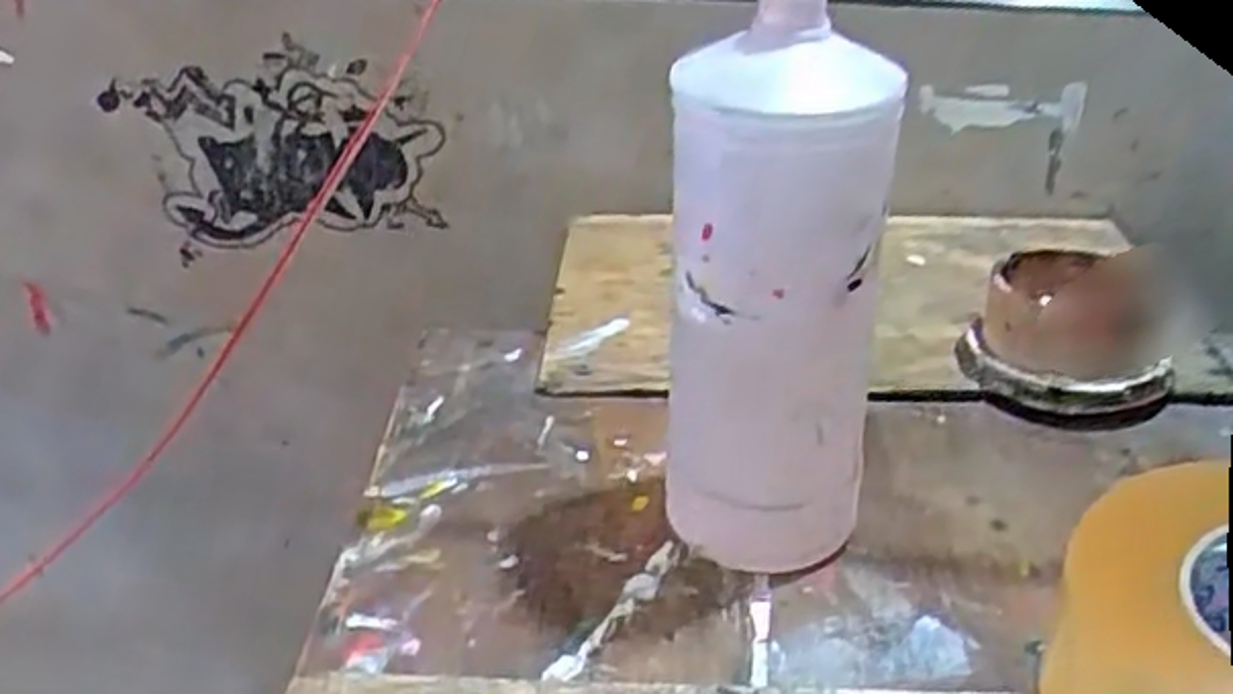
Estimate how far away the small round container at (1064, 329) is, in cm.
60.8
